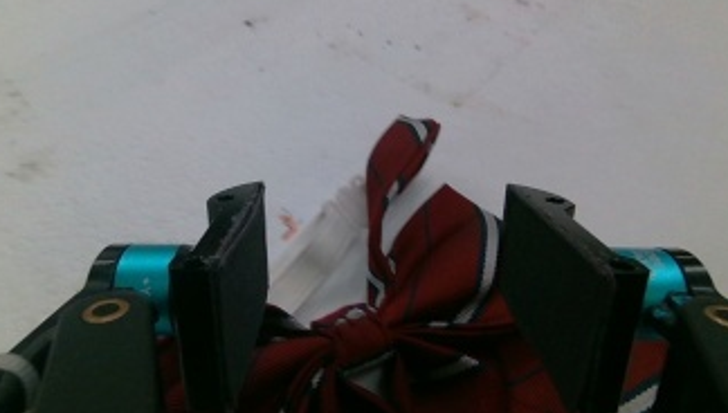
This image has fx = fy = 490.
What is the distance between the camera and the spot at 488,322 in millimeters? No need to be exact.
124 mm
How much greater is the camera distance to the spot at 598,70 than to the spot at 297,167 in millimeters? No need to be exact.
42 mm
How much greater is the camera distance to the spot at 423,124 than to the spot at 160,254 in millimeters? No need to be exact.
114 mm
